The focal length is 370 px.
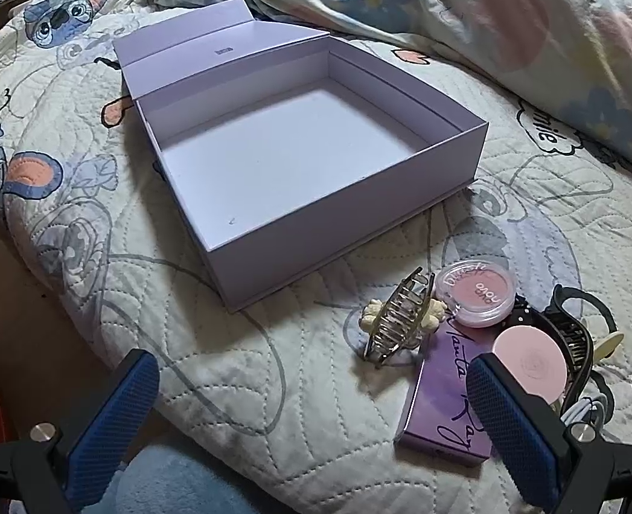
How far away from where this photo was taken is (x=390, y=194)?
23.4 centimetres

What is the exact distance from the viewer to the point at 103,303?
21.8cm

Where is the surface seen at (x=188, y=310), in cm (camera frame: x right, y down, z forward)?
(-7.8, 3.3, 21.8)

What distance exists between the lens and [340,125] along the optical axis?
0.336 metres

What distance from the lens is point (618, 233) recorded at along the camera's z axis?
27.5cm

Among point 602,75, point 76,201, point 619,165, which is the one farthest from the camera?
point 619,165

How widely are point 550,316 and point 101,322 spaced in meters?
0.292

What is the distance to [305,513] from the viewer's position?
6.54 inches

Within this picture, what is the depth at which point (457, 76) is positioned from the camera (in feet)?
1.344

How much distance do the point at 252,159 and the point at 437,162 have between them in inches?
6.18

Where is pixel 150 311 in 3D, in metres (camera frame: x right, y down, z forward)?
(-0.104, 0.035, 0.215)

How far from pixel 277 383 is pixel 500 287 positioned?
0.485 feet

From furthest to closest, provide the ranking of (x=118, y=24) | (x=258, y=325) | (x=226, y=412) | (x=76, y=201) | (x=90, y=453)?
1. (x=118, y=24)
2. (x=76, y=201)
3. (x=258, y=325)
4. (x=226, y=412)
5. (x=90, y=453)

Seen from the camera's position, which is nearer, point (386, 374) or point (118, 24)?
point (386, 374)

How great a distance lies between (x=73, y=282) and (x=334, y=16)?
50.9 cm

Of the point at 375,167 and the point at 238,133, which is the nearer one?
the point at 375,167

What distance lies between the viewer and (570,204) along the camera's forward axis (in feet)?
0.969

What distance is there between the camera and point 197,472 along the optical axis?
18.6 cm

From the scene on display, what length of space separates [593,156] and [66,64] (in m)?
0.779

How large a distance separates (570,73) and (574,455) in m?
0.446

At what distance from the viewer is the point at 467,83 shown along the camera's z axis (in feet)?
1.316

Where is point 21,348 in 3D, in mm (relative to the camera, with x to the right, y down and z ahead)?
(-708, 227, 667)

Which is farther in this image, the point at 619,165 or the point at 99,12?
the point at 99,12
